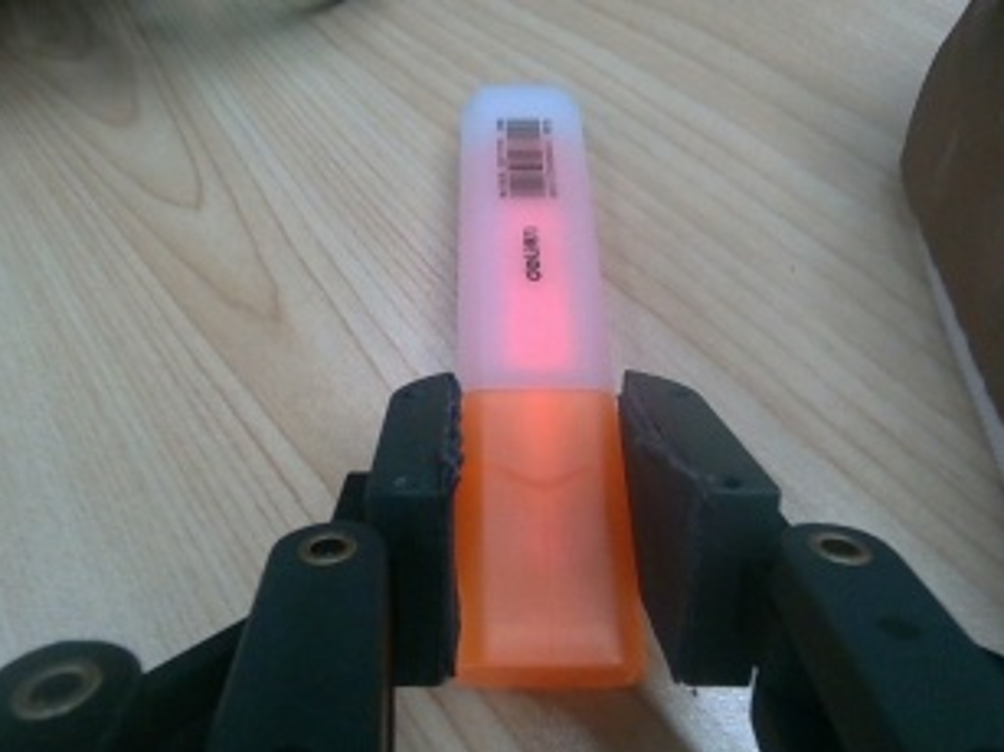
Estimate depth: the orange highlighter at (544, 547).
8.5 centimetres

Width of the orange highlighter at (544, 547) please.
2.0 centimetres

